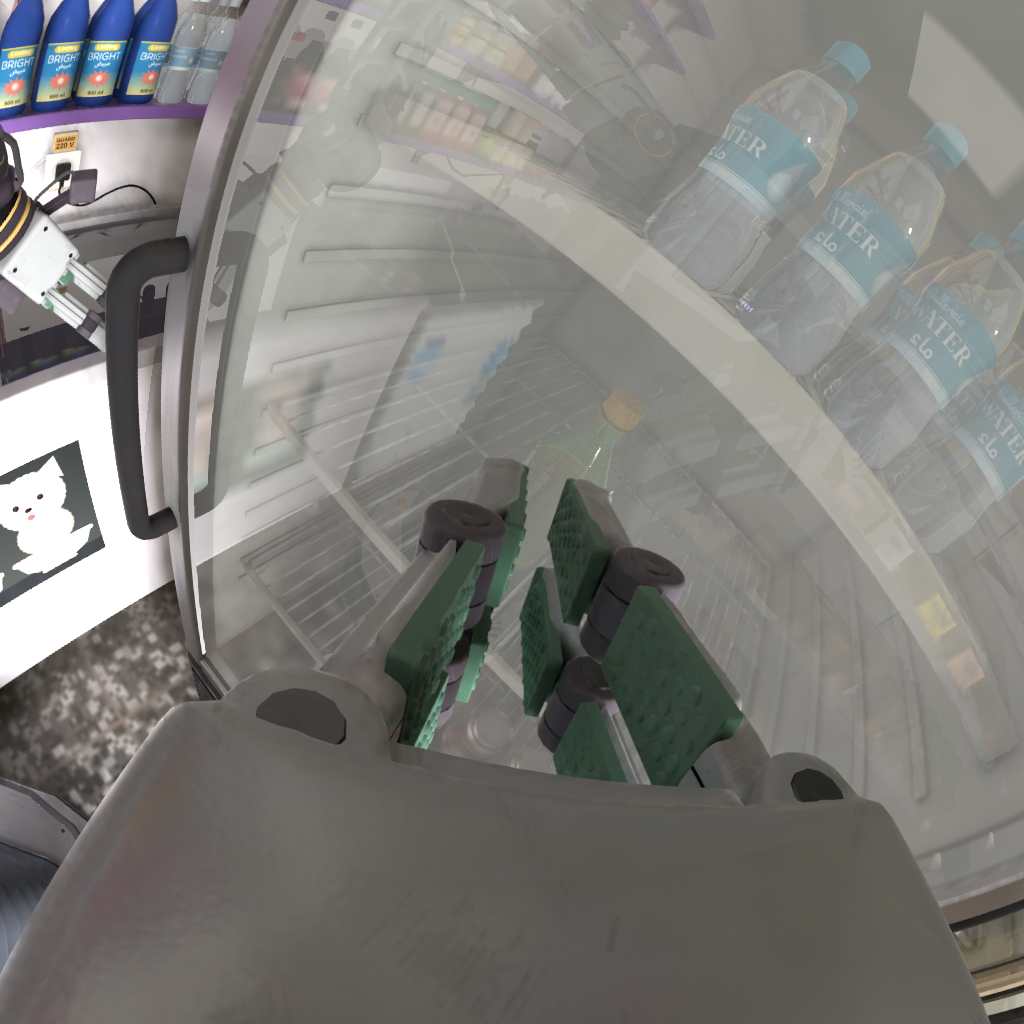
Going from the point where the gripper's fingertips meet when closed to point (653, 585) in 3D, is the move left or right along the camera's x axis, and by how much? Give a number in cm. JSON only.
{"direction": "right", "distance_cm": 2.3}

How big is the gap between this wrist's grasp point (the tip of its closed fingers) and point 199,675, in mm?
963

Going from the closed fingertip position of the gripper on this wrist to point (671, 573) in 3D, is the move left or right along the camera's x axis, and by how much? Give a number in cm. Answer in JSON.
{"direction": "right", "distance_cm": 2.8}

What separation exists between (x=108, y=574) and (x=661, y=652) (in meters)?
1.159

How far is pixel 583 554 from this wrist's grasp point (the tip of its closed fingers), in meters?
0.034

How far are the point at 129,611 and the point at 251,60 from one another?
53.54 inches

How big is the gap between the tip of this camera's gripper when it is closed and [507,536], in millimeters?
38

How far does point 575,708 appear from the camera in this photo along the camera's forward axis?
96 millimetres

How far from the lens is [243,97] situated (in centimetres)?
15.9

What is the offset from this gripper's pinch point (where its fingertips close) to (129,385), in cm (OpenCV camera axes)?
(-29.4, -11.3, 13.8)

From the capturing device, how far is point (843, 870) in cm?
2.8

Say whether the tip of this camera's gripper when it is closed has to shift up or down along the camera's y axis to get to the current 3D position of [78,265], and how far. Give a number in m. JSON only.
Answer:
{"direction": "up", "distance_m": 0.220}

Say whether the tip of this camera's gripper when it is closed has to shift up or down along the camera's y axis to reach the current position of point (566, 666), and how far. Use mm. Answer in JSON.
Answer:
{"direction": "down", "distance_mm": 18}

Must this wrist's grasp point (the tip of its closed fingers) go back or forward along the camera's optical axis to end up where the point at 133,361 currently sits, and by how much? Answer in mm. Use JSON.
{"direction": "forward", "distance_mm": 127}

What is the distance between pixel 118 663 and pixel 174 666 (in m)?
0.168

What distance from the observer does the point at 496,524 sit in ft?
0.285

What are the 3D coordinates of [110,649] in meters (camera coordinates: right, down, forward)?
(-1.077, 0.369, 0.901)

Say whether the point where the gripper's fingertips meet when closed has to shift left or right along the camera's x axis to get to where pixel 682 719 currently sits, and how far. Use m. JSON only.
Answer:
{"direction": "right", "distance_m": 0.021}

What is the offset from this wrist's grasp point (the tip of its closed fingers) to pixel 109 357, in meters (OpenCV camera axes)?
(-0.293, -0.128, 0.110)

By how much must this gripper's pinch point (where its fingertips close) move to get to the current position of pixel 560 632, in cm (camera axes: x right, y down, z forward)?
(0.9, 1.3, -1.3)
